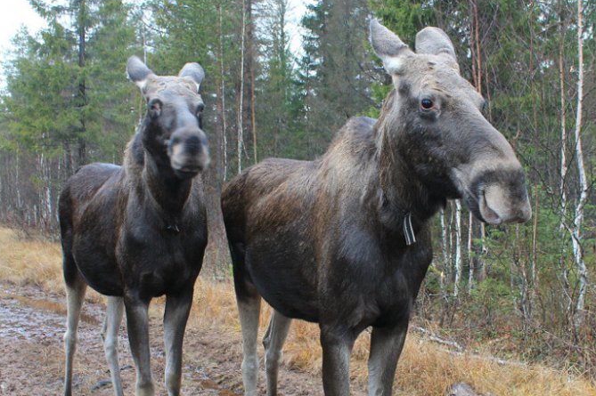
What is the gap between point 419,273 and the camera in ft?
10.1

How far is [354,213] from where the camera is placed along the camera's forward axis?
3019 mm

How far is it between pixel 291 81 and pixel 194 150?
22.5m

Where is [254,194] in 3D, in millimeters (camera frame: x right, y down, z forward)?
(-319, -24, 4247)

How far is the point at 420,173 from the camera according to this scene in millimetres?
2642

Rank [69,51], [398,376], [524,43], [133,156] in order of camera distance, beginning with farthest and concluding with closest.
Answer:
[69,51], [524,43], [398,376], [133,156]

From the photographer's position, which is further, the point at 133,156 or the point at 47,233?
the point at 47,233

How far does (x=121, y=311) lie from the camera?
5412 millimetres

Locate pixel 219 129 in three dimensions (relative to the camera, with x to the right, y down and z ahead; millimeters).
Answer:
(-3018, -2661, 22494)

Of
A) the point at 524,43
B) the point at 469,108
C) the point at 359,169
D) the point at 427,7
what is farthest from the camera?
the point at 427,7

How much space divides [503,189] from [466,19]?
9.84 m

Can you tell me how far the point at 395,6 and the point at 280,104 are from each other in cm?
1317

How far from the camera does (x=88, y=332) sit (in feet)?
31.8

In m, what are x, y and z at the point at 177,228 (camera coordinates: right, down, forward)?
(-0.86, 0.22, 4.14)

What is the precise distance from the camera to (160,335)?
30.9 feet

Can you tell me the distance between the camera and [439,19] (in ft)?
33.9

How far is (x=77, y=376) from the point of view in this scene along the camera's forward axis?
697cm

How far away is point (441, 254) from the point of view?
1211 cm

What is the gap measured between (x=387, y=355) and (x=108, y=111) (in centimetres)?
2232

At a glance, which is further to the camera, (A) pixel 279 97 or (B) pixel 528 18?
(A) pixel 279 97

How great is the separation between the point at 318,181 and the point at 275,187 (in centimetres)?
59

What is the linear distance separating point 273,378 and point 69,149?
2121cm

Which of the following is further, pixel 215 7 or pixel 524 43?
pixel 215 7
